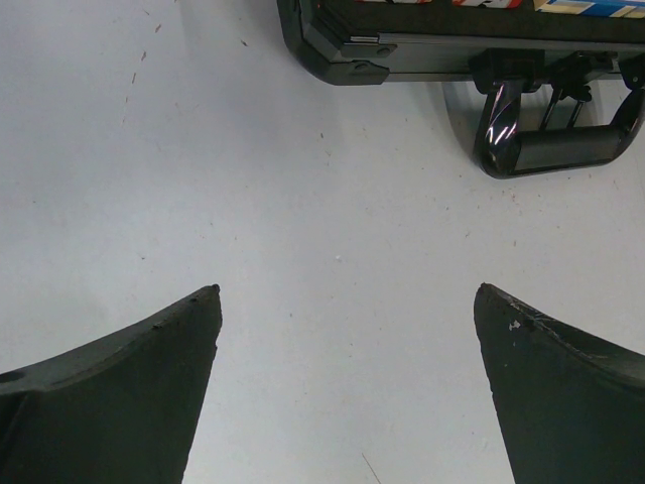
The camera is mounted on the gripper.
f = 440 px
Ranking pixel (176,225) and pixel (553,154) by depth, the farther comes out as pixel (553,154).
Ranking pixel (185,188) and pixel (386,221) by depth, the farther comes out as pixel (386,221).
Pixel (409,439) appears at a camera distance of 8.8 inches.
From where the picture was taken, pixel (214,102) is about 8.1 inches away.
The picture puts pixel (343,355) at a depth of 8.5 inches.
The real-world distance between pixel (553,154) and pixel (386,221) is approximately 4.5 inches.
